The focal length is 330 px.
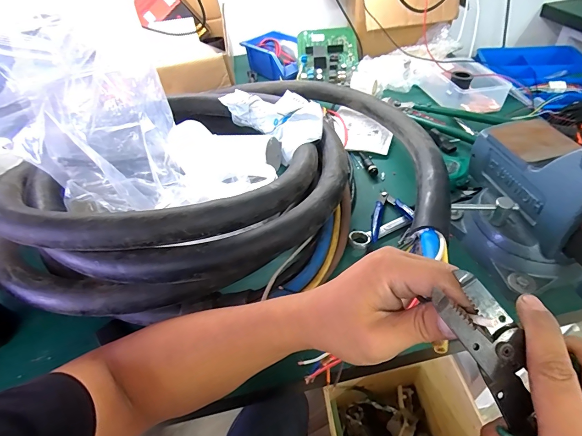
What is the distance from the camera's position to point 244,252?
0.36 meters

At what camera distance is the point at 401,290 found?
20.1 centimetres

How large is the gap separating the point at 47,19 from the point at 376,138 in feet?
3.36

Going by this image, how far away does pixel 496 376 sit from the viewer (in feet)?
0.57

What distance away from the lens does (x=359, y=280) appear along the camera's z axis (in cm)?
21.3

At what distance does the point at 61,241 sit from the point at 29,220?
0.152 feet

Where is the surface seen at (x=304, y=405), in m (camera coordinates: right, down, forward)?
(0.028, 0.360, 0.636)

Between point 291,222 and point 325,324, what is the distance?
0.592 feet

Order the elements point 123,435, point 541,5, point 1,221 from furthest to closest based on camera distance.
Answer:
1. point 541,5
2. point 1,221
3. point 123,435

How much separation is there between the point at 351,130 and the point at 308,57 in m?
0.30

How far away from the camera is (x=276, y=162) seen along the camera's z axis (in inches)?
23.48

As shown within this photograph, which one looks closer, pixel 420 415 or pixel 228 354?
pixel 228 354

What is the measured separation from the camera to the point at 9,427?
230 mm

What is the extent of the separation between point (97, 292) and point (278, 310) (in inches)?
9.40

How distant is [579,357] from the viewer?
0.555 ft

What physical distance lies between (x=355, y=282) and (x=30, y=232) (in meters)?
0.35

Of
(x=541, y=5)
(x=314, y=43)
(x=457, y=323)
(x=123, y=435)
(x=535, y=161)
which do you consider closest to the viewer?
(x=457, y=323)

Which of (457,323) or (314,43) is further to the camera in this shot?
(314,43)

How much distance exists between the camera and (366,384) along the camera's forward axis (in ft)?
3.14

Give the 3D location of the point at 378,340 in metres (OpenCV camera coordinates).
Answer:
(0.053, 0.075, 0.198)

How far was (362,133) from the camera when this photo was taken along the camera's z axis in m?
0.66

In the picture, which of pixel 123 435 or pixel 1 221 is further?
pixel 1 221

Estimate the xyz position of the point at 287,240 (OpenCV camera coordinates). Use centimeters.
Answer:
(-0.3, 2.5, 38.3)
